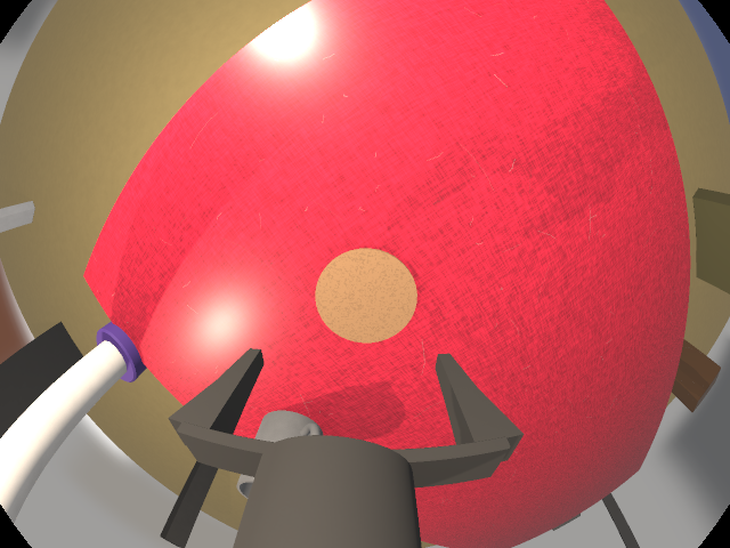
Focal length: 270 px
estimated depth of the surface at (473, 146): 7 inches
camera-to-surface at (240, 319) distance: 9 inches
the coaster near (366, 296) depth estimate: 9 inches
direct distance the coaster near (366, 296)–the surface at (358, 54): 8 inches
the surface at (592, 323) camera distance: 9 inches
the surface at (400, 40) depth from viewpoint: 6 inches
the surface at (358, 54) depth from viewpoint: 6 inches
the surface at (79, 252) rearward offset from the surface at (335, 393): 35 inches
